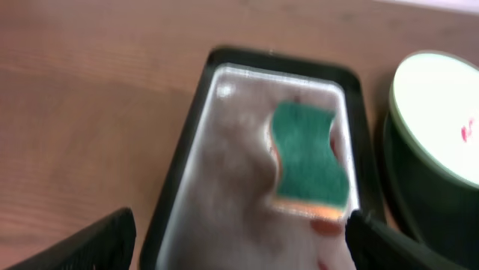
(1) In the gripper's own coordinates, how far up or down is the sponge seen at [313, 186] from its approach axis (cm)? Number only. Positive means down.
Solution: 8.1
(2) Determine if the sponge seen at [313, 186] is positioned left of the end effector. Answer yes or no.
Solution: No.
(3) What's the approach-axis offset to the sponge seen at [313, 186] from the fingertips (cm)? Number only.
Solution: 12.6
